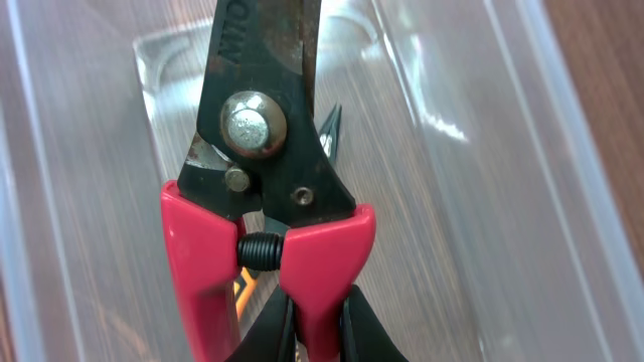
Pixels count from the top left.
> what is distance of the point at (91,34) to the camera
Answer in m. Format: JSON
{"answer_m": 0.203}
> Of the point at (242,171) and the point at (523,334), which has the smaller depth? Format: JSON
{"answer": "point at (242,171)"}
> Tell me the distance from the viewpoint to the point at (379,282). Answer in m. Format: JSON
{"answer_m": 0.199}
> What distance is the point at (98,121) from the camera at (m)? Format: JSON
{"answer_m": 0.198}
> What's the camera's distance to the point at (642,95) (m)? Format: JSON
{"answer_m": 0.226}
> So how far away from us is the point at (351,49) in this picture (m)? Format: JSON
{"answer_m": 0.214}
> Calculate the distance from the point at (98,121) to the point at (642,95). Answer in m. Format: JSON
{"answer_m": 0.363}
